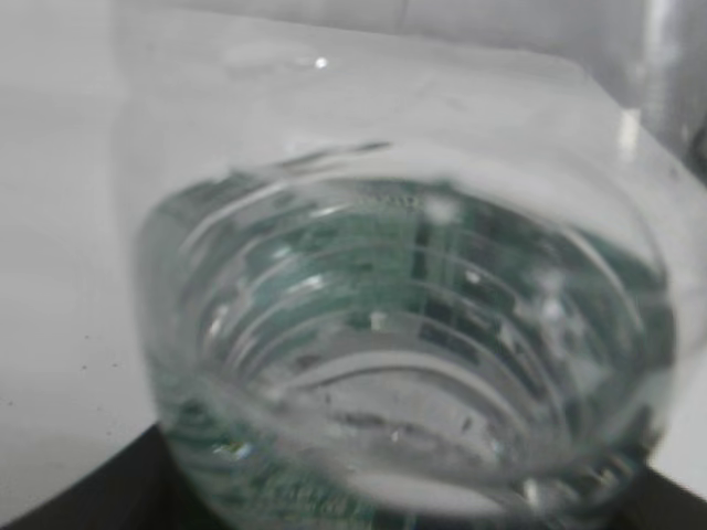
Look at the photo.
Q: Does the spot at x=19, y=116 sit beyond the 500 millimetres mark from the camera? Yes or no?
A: no
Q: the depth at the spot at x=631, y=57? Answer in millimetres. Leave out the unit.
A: 575
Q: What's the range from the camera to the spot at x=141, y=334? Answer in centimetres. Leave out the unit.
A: 18.1
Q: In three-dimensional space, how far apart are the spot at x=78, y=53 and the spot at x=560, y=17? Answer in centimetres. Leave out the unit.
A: 48.1
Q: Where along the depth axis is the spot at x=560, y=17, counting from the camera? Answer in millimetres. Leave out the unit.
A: 597
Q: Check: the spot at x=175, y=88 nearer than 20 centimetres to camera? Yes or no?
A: no
